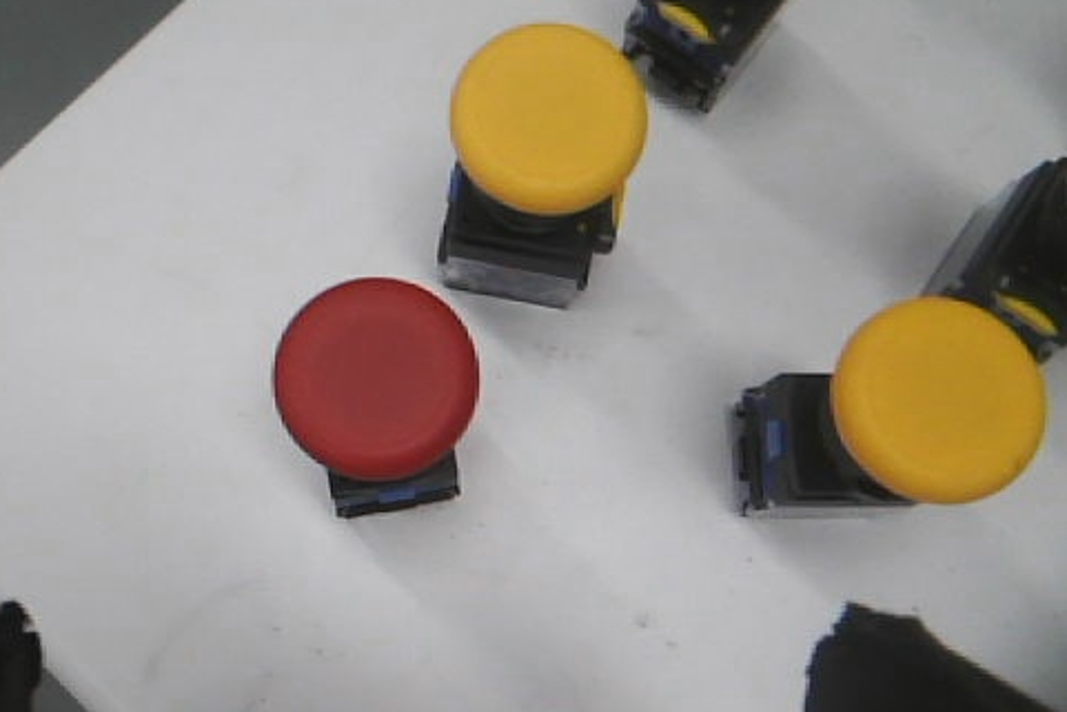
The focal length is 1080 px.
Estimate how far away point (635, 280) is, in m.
0.28
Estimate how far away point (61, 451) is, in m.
0.27
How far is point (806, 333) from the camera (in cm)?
27.6
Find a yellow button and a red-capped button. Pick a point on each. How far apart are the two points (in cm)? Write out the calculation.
Yellow button: pixel (549, 98), depth ≈ 20.7 cm
Red-capped button: pixel (376, 358), depth ≈ 19.7 cm
Difference across the image ≈ 5.9 cm
Depth difference = 20.7 − 19.7 = 1.0 cm
Distance = √(difference across the image² + depth difference²) = √(5.9² + 1.0²) = 6.0 cm
